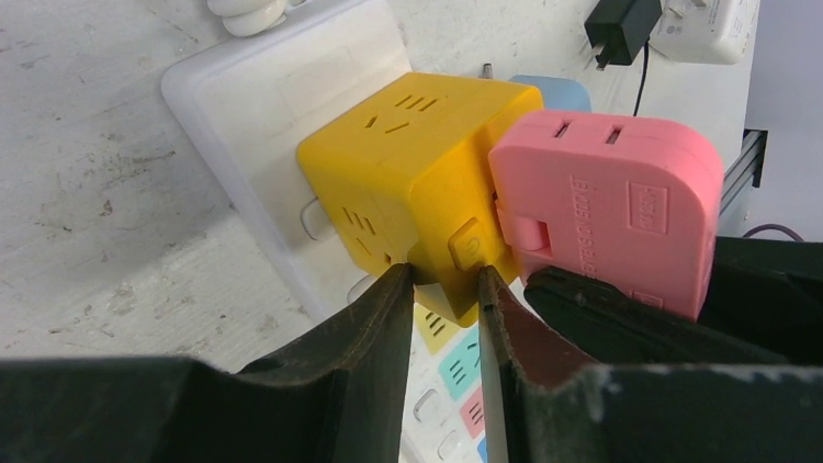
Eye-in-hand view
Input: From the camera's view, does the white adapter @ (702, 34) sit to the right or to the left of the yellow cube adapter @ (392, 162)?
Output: Right
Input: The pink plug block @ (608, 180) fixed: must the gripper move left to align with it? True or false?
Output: False
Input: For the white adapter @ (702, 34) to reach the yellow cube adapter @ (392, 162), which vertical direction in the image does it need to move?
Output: Down
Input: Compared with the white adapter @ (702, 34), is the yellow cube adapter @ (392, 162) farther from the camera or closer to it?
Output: Closer
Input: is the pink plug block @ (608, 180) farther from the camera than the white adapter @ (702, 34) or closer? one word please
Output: Closer
